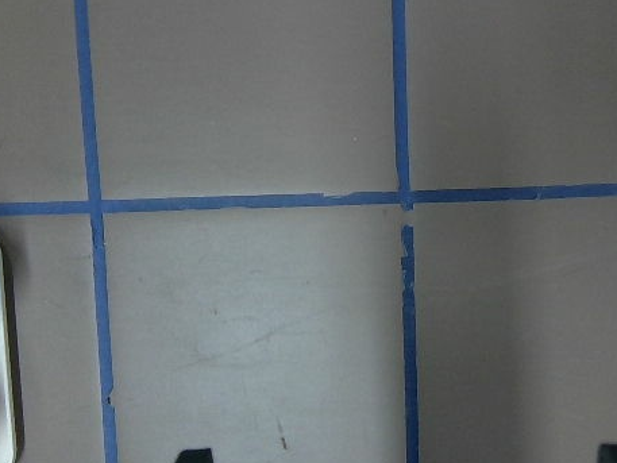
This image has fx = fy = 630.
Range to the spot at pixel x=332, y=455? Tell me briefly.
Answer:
Maybe 0.501 metres.
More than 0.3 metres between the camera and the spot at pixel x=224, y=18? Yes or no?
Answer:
yes
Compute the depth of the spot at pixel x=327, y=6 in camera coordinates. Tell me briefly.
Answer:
0.473 metres.
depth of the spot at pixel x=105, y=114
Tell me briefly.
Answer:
Somewhere near 0.492 metres.
